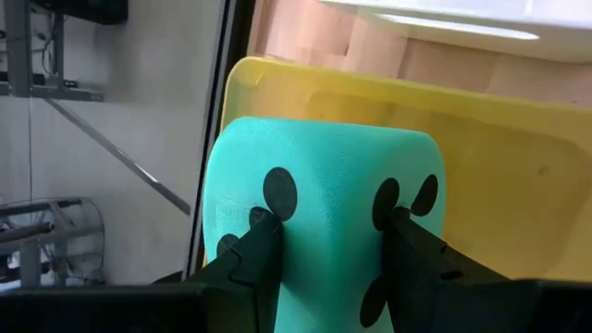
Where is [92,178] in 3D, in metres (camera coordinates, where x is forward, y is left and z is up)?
(2.626, 1.820, -0.086)

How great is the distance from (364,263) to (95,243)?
3294 mm

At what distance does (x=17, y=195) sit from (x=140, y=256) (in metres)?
2.48

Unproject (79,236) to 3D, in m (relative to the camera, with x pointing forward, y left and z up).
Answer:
(2.674, 1.982, -0.606)

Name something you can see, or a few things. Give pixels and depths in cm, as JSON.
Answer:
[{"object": "round-cornered yellow tray", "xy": [518, 176], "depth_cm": 14.8}]

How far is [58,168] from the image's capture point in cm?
310.4

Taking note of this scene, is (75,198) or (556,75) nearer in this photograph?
(556,75)

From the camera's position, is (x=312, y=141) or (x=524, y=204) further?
(x=524, y=204)

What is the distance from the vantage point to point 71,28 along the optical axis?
8.133ft

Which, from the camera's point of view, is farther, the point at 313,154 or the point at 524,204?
the point at 524,204

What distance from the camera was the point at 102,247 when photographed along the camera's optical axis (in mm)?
2683

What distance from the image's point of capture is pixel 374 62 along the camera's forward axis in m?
0.19

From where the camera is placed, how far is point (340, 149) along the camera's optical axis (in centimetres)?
8.6

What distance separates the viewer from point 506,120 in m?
0.15

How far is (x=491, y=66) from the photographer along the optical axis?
0.16 m

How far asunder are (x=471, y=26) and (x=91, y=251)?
3.38 m

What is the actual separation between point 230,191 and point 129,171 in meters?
2.42

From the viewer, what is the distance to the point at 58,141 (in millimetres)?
3014
